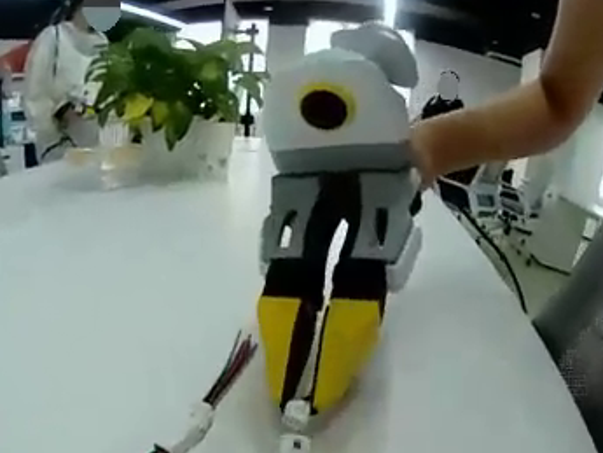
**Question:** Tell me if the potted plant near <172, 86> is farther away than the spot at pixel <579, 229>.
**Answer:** No

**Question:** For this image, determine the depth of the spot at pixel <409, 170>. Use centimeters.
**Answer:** About 19.4 cm from the camera.

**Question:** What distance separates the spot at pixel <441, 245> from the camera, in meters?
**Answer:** It's roughly 0.466 m from the lens.

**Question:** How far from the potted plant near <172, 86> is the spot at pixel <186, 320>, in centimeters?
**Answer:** Straight line: 51.8 cm.

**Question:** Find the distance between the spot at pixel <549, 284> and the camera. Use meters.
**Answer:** Around 2.833 m.

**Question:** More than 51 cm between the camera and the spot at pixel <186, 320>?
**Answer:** No

